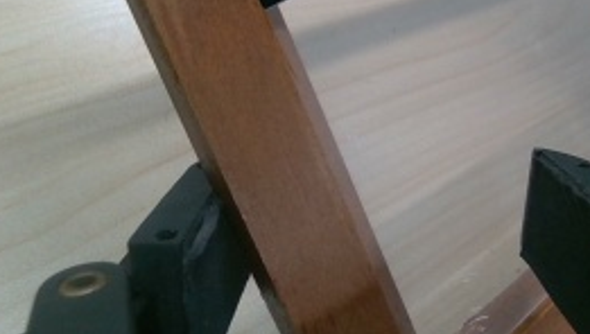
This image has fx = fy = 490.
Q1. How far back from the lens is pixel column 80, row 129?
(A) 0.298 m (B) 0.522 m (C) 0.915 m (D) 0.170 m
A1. D

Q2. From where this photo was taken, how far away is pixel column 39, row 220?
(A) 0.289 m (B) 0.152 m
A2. B

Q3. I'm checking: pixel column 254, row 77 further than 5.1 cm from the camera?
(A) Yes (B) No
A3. A

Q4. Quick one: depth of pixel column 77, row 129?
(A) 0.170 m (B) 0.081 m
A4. A

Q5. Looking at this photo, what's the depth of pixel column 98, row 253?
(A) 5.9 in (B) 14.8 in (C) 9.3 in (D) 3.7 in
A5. A

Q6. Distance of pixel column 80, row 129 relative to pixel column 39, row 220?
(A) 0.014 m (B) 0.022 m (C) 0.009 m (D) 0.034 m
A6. D

